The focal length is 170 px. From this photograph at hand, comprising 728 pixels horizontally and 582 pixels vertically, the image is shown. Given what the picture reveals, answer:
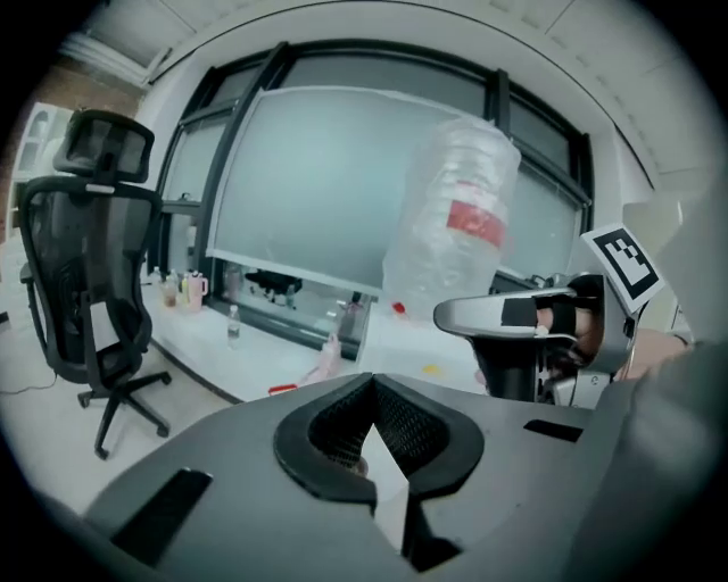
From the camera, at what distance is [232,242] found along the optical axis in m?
0.951

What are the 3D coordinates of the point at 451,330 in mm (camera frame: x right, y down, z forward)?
(60, 30, 114)

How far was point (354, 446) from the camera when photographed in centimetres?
7.8

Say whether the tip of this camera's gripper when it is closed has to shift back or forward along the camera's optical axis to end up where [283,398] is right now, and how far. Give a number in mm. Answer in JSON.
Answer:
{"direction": "back", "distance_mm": 42}

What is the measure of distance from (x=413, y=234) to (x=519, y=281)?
2.852 feet

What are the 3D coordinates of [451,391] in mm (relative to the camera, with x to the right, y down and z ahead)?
(42, 52, 74)

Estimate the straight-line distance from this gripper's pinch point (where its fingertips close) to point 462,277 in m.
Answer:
0.277

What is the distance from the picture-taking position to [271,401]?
0.209 feet

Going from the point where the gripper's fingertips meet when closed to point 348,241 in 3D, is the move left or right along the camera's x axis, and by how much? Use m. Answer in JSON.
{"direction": "left", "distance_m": 0.105}

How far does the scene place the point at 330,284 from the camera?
94.4cm

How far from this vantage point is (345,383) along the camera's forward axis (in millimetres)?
88

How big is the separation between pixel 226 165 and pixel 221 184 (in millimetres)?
140

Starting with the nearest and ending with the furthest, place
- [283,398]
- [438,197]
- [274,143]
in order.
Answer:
[283,398], [438,197], [274,143]

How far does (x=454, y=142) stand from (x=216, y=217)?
1384 mm

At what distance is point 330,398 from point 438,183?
37.7 centimetres

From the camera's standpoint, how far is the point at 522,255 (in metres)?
0.791

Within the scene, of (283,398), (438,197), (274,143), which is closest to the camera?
(283,398)

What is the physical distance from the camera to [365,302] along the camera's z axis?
3.293 ft

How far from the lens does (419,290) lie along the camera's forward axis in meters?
0.341

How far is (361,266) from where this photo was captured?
0.916 meters

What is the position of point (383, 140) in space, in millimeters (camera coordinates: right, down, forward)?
(92, -806, 758)

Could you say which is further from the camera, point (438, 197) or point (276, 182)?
point (276, 182)

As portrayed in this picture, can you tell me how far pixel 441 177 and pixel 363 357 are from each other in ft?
1.256

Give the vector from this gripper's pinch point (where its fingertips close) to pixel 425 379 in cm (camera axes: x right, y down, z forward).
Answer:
(10.8, 12.4, 19.4)

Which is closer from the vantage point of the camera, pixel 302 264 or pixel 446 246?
pixel 446 246

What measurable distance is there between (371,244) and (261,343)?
819 mm
